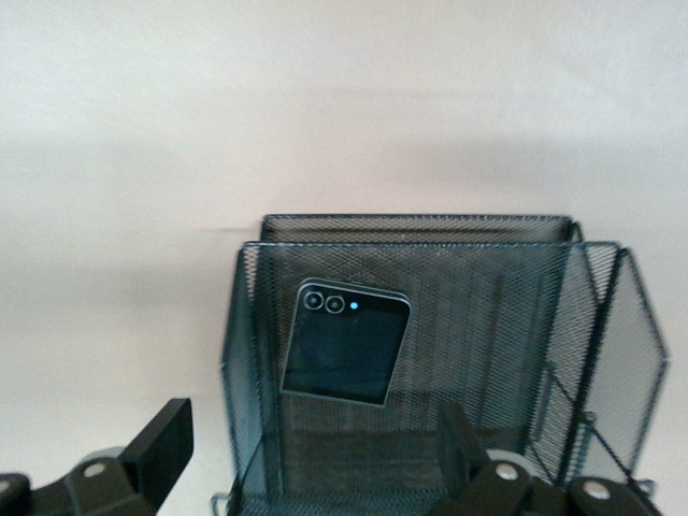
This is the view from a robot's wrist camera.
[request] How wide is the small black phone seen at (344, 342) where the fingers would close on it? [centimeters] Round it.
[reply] Something like 7cm.
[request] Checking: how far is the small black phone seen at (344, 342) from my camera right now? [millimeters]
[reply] The small black phone seen at (344, 342) sits about 267mm away.
